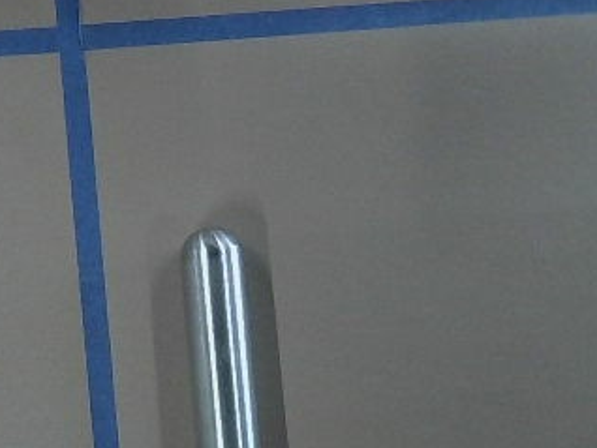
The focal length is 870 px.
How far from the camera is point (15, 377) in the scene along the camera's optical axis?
1.058ft

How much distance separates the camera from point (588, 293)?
362 mm

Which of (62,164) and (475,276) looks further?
(475,276)

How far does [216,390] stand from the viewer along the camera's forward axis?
12.73 inches

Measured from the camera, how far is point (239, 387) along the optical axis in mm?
325

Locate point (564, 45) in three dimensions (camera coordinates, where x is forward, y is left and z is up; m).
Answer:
(0.367, -0.103, 0.069)

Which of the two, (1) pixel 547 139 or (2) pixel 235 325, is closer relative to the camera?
(2) pixel 235 325

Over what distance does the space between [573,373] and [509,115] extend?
0.105 metres

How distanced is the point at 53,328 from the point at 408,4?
18.7 cm

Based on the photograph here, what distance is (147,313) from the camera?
33.3 cm

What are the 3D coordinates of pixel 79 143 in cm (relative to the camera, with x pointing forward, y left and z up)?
(33.2, 8.4, 3.1)

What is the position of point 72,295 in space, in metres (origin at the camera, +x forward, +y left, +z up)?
(0.328, 0.087, -0.027)

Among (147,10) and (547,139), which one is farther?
(547,139)

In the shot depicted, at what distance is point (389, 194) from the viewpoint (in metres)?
0.351

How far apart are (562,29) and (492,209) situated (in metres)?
0.076

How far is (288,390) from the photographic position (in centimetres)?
34.0

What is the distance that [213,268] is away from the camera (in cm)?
32.5

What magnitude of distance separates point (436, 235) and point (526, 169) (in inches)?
1.73

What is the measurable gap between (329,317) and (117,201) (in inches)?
3.71

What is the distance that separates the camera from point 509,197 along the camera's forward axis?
359 mm

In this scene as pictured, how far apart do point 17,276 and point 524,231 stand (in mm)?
199
